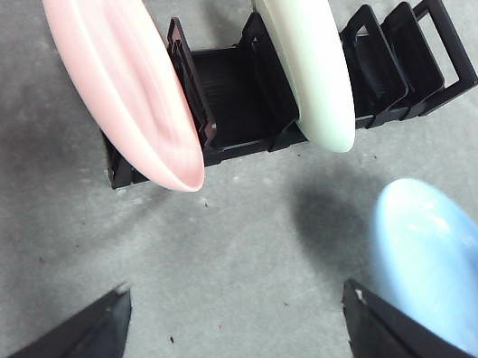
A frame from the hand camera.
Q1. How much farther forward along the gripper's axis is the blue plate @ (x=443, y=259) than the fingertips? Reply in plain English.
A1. Roughly 24.0 cm ahead of the tips.

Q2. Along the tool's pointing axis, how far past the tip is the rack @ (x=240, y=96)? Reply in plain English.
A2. 33.0 cm.

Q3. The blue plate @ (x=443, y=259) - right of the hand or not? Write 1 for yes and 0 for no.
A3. 1

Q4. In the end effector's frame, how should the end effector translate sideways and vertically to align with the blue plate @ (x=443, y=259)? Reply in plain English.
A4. Go 19.3 cm to the right and 12.2 cm down.

